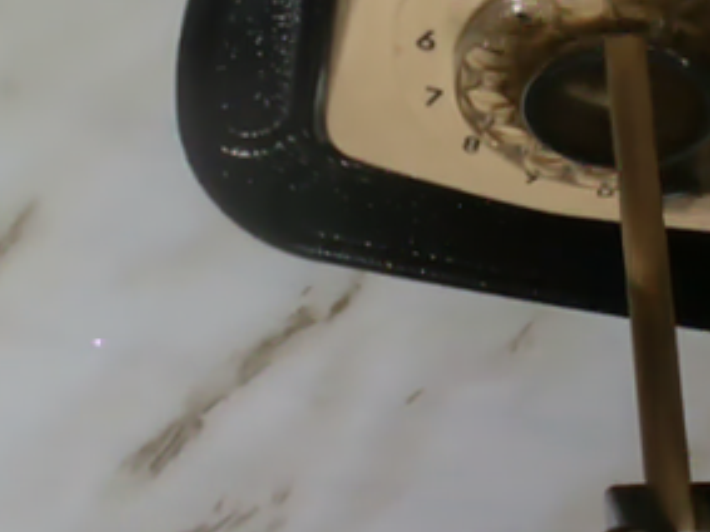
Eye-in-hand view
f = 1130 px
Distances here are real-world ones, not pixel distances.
direct distance the point at x=412, y=367–the point at x=535, y=297	5.7 cm
camera range to the point at x=412, y=367	40.6 cm
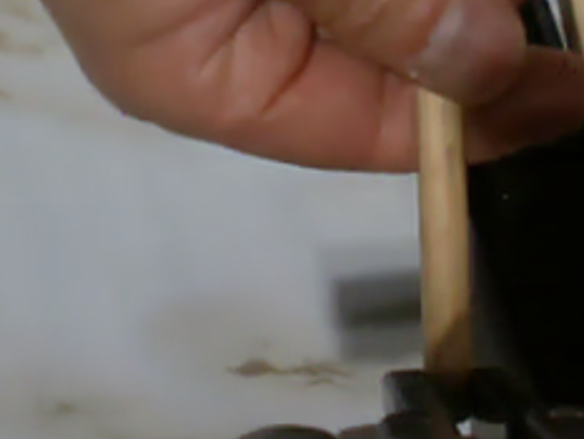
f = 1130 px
direct distance the point at x=33, y=181–the point at x=16, y=242	2.4 cm
camera range to the point at x=209, y=171	40.2 cm
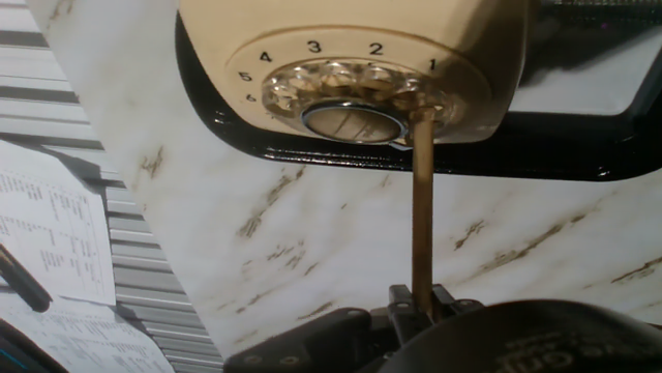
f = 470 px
direct distance the point at x=21, y=133–the point at x=249, y=106	25.4 cm
camera range to the point at x=26, y=130	36.1 cm
